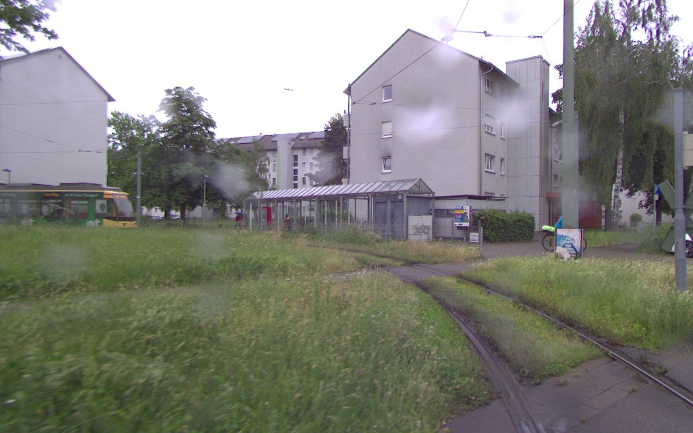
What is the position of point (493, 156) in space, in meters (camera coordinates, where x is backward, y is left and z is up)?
(-33.29, -10.75, 4.18)

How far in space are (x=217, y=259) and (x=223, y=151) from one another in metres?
34.2

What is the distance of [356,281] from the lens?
26.2 ft

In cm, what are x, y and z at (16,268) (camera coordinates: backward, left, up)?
(-926, 644, -97)

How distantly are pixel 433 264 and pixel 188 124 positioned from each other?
36628mm

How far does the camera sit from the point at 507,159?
35.0m

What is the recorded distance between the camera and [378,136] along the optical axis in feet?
117

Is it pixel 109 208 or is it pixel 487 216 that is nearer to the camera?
pixel 487 216

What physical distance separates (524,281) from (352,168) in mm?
28418

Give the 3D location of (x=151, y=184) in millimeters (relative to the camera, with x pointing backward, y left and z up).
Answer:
(-40348, 16697, 2674)

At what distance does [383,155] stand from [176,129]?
18.1 metres

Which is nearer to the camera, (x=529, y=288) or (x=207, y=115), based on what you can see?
(x=529, y=288)

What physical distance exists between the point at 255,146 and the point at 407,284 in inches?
2581

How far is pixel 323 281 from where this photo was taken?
756 cm

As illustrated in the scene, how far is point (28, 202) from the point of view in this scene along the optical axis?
31.0m

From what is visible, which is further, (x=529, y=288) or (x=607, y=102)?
(x=607, y=102)

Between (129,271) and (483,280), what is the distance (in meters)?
7.68

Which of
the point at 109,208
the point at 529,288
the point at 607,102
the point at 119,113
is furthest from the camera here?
the point at 119,113

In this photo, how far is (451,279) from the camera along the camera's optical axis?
1023cm

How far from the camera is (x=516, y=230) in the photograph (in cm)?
2459

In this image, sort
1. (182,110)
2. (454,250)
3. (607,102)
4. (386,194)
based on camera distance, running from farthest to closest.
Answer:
(182,110) > (386,194) > (607,102) > (454,250)

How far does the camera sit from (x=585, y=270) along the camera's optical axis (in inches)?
368

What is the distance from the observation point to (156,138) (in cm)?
4036
